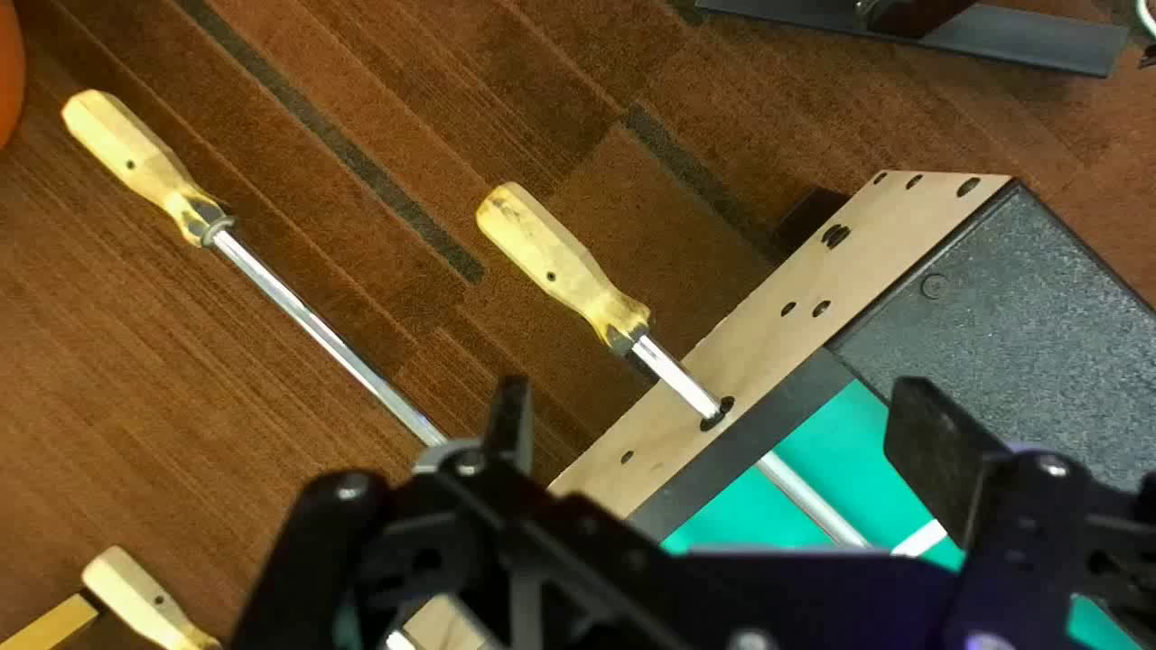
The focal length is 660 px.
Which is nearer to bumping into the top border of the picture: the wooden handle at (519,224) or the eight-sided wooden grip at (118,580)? the wooden handle
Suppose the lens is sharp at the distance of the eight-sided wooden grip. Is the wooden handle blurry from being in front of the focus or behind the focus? in front of the focus
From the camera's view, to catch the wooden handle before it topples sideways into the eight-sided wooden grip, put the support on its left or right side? left
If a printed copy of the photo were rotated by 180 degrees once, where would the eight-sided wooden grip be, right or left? right
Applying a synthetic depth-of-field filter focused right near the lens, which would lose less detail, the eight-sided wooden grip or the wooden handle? the wooden handle
